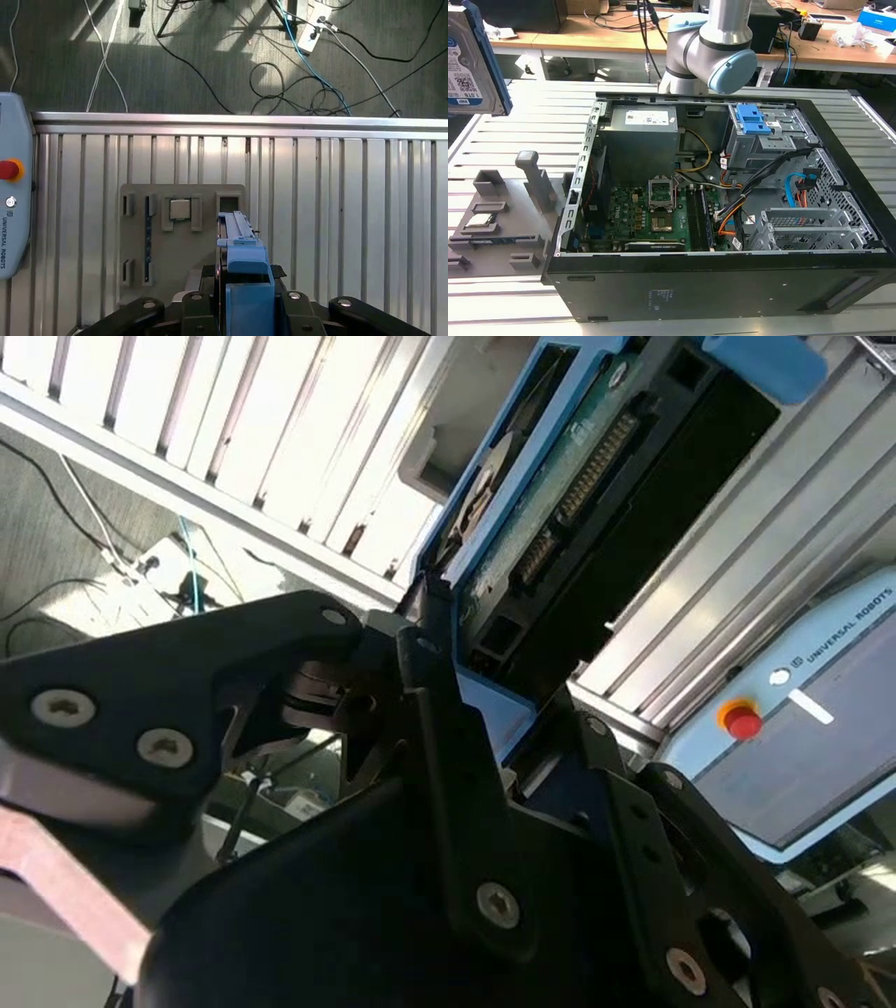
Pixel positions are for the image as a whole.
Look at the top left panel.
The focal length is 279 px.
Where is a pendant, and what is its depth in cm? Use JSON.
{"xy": [11, 209], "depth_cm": 43.2}
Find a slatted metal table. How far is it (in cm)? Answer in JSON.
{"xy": [350, 209], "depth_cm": 47.0}
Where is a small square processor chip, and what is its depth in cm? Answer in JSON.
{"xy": [181, 208], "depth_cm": 45.1}
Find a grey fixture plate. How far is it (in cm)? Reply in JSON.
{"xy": [182, 269], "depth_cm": 45.6}
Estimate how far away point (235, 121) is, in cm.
47.3
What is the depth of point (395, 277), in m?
0.47
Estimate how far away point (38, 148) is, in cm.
47.6
